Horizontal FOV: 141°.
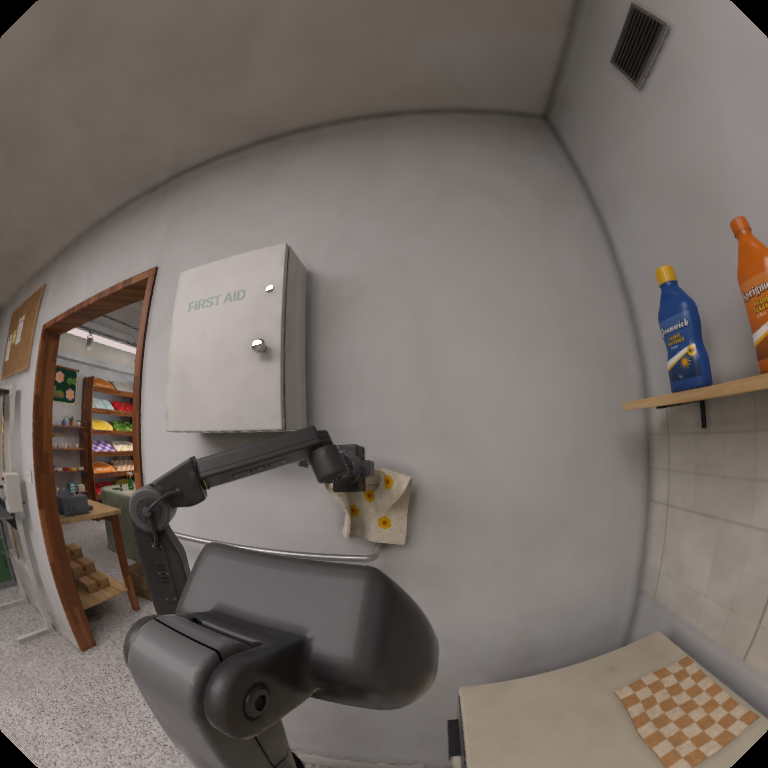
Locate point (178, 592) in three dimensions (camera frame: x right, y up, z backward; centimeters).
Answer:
(-34.2, -34.7, -35.7)

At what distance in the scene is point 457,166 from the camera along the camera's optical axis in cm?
84.9

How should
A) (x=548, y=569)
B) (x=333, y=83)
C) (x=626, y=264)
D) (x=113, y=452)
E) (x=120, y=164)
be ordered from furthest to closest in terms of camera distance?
(x=113, y=452), (x=120, y=164), (x=333, y=83), (x=626, y=264), (x=548, y=569)

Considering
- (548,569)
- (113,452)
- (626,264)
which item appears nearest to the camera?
(548,569)

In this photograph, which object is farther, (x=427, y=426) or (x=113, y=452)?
(x=113, y=452)

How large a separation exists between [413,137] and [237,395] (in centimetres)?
105.6

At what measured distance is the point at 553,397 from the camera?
718 mm

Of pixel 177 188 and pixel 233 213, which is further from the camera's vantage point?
pixel 177 188

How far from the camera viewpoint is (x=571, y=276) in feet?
2.474

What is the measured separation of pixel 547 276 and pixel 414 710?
1.423 metres

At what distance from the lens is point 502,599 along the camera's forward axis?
0.654m

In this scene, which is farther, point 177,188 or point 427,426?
point 177,188

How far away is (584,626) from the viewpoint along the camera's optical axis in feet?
1.960

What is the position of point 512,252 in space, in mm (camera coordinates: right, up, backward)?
(367, 375, -784)

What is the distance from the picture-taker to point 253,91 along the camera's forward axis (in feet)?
2.359

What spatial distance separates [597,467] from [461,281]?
2.050 ft

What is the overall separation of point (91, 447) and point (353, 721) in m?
5.486

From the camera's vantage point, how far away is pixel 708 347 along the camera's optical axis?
0.422 m

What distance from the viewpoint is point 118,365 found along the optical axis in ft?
14.393

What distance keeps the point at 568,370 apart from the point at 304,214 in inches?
36.07

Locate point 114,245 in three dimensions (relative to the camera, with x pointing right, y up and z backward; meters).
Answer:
(-1.346, 0.692, -1.033)

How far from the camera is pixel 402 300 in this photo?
2.624 feet

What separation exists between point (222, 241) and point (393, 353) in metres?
0.737
